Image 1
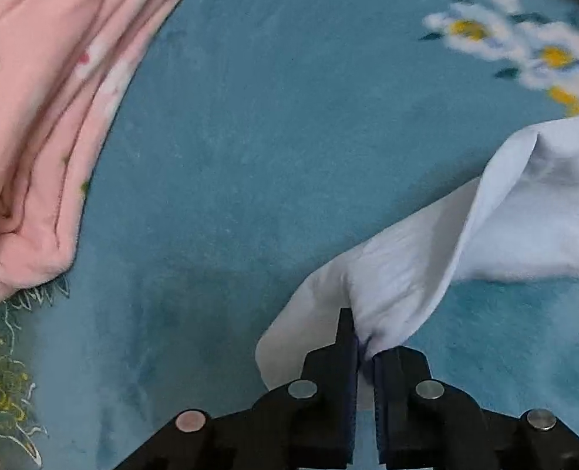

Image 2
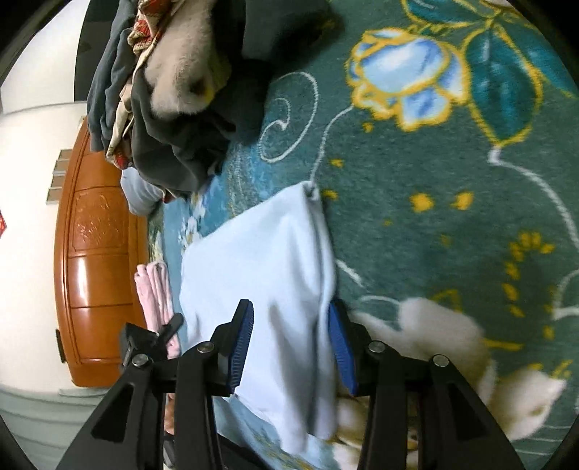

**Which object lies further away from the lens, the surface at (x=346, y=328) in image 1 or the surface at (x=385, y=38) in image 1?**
the surface at (x=385, y=38) in image 1

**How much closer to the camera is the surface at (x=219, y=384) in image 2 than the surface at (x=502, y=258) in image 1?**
3.3 inches

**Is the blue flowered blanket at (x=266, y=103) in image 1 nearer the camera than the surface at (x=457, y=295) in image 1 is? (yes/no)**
no

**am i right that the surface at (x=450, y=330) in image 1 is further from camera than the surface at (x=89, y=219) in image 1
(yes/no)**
no

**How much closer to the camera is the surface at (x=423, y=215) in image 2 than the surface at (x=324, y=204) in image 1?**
3.7 inches

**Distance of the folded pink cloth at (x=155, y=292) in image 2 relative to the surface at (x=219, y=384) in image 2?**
23.8 inches

